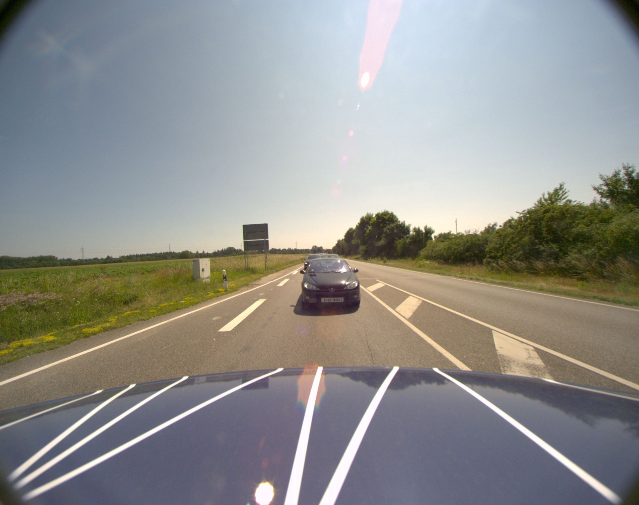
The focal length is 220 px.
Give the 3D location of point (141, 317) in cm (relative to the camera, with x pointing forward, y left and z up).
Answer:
(653, 522, -181)

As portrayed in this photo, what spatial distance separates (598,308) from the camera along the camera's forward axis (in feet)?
19.5

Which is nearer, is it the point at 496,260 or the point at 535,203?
the point at 496,260

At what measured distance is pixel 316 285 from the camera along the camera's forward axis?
6.07 metres

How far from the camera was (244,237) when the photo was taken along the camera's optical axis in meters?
20.4

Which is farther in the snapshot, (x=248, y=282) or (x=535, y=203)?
(x=535, y=203)

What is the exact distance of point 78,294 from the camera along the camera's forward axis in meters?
8.81

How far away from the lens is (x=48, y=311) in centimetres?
696

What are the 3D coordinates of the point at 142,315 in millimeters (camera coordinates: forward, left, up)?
(6661, 5306, -1809)

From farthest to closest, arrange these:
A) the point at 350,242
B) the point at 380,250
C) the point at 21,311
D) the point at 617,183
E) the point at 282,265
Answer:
the point at 350,242 → the point at 380,250 → the point at 282,265 → the point at 617,183 → the point at 21,311

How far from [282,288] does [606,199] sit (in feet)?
66.1

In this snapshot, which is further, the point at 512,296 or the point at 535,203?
the point at 535,203

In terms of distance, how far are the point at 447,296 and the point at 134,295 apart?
39.2ft

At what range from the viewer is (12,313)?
664 cm

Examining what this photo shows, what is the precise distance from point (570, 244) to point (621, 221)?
2706 millimetres

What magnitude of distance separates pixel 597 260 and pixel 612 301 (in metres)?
5.27

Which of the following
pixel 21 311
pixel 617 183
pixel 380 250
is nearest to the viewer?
pixel 21 311

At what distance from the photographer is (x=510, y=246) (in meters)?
13.8

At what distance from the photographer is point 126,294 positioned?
8678 millimetres

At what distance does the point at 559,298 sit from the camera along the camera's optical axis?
7251mm

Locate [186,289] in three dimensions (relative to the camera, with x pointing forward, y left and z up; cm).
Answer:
(1091, 653, -167)

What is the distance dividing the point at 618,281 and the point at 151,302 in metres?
18.4

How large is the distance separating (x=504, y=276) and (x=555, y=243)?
4020 millimetres
